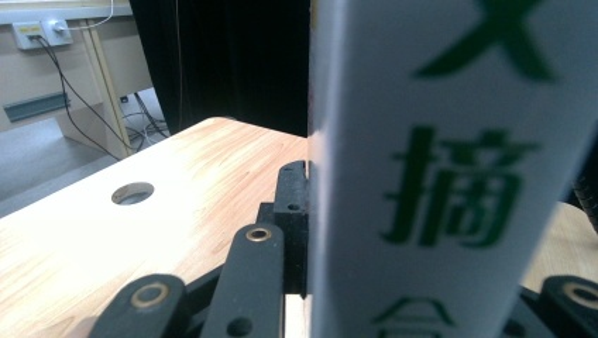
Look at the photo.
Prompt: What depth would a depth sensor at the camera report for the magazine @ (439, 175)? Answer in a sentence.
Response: The z-distance from the camera to the magazine @ (439, 175) is 0.046 metres.

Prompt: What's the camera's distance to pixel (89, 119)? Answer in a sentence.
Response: Relative to the camera, pixel (89, 119) sits at a depth of 1.451 metres.

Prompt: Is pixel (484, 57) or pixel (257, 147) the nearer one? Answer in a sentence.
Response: Out of pixel (484, 57) and pixel (257, 147), closest to the camera is pixel (484, 57).

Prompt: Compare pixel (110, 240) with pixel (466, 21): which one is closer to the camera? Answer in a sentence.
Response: Of the two, pixel (110, 240) and pixel (466, 21), the one nearest the camera is pixel (466, 21).

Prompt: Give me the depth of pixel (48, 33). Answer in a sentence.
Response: The z-distance from the camera to pixel (48, 33) is 1.117 metres.

